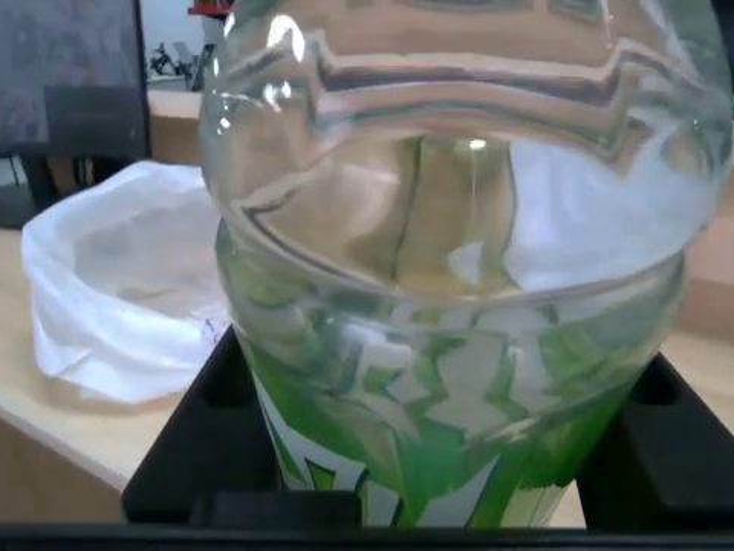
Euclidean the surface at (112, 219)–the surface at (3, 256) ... 280 mm.
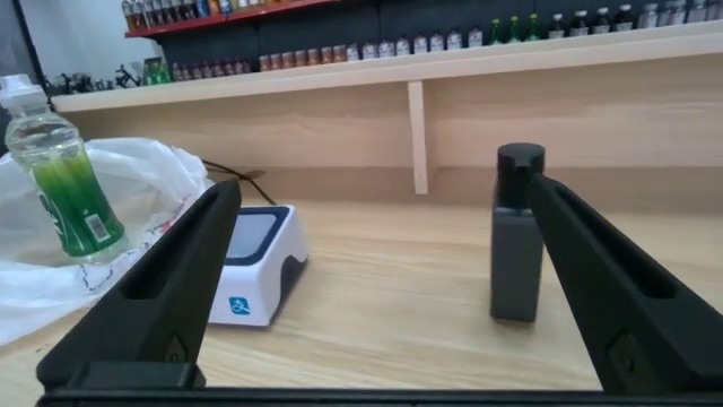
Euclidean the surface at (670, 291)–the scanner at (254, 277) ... 283 mm.
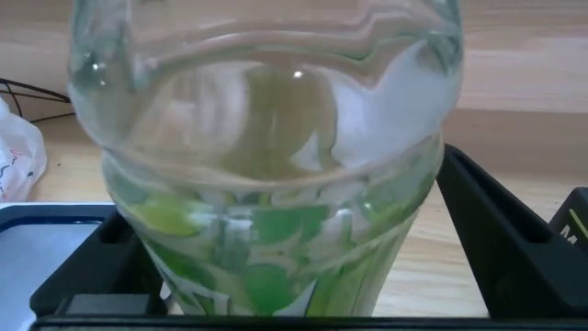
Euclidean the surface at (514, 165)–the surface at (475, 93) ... 117 mm.
